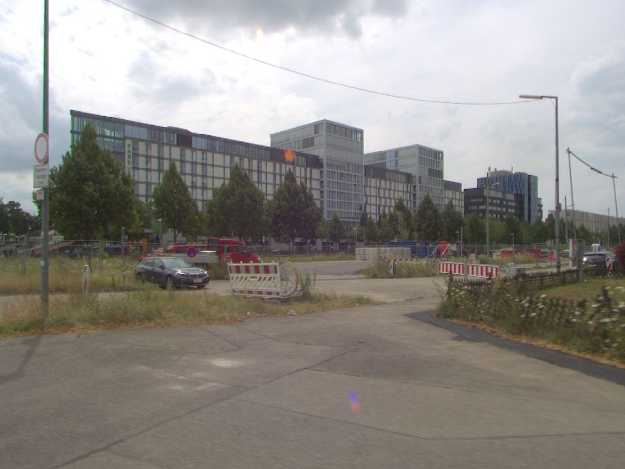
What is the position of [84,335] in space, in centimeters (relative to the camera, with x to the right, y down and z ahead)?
(-380, 162, 792)

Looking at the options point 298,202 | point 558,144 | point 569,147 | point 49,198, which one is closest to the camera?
point 558,144

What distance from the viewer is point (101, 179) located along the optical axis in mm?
50277

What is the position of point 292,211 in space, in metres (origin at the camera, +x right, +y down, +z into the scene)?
(-3.02, -3.27, 71.78)

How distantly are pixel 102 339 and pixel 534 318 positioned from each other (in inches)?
278

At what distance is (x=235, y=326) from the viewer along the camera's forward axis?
361 inches

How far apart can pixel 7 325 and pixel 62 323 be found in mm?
999

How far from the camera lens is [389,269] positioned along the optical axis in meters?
31.3

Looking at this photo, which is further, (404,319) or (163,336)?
(404,319)

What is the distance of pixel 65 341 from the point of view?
7408mm

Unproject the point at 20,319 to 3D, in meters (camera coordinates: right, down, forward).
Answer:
(-5.54, 1.56, 9.03)

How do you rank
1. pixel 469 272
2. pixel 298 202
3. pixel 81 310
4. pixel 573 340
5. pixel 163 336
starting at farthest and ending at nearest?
1. pixel 298 202
2. pixel 469 272
3. pixel 81 310
4. pixel 163 336
5. pixel 573 340

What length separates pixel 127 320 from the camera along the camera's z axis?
918 cm

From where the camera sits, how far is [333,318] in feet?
34.7

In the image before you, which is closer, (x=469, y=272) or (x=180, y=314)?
(x=180, y=314)

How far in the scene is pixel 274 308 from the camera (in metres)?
11.9

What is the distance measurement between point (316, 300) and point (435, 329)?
5.13 meters

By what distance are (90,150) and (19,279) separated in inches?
1447

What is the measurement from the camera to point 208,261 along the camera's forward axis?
30162 millimetres

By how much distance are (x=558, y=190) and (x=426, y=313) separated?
32.4 ft

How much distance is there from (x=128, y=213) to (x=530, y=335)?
54.7 metres

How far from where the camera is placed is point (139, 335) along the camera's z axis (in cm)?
790

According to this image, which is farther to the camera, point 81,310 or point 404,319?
point 404,319
